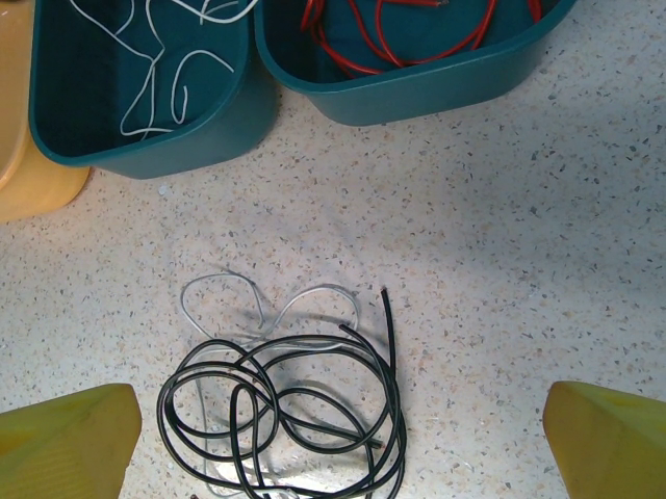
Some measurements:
**Question:** How far in front of the end effector tip, along its axis, is the teal bin at <86, 80>?
**Answer:** 0.263 meters

**Question:** Give me the range from the camera to the yellow bin at <37, 186>.
**Answer:** 0.289 meters

**Question:** From the hand camera, give the teal bin at <86, 80>'s vertical offset from the gripper centerline.
**Answer:** up by 0.055 meters

**Question:** Find the left/right offset of the yellow bin at <37, 186> relative to the tips of the gripper.
**Answer:** left by 0.215 meters

